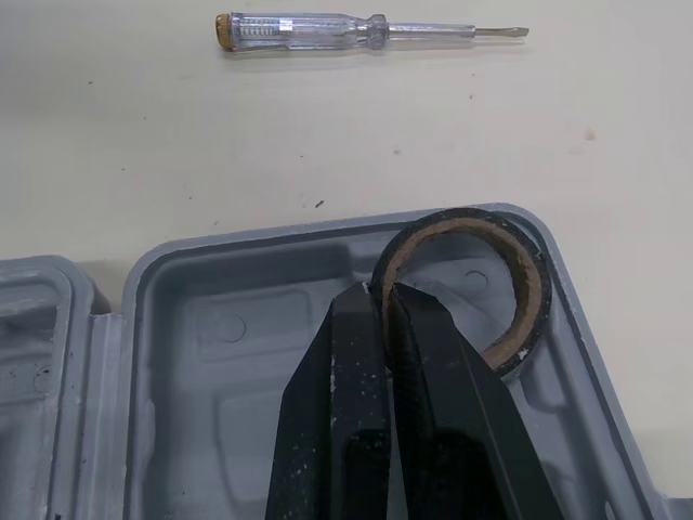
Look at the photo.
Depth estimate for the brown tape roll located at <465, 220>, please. 4.0 in
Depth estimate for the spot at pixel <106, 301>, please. 5.0 in
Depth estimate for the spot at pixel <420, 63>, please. 6.9 in
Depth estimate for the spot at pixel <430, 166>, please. 6.0 in
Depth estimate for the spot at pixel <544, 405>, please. 4.3 in
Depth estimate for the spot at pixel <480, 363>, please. 2.7 in
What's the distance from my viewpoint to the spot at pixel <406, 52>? 7.0 in
